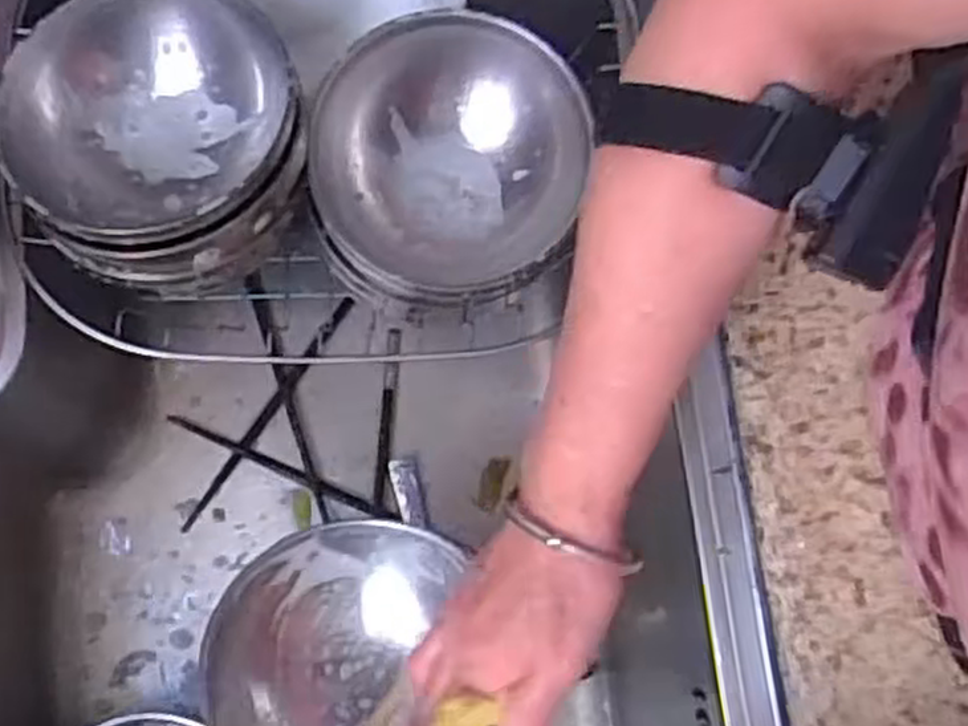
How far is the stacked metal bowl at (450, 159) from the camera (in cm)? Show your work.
Edge pixels: (448, 10), (448, 308)
Actual span ≈ 15.4 cm
Span in pixels = 308 - 10 = 298 px
Focal length ≈ 990 px
Depth = focal length · actual span / span in pixels = 990 · 15.4 / 298 = 51.2 cm
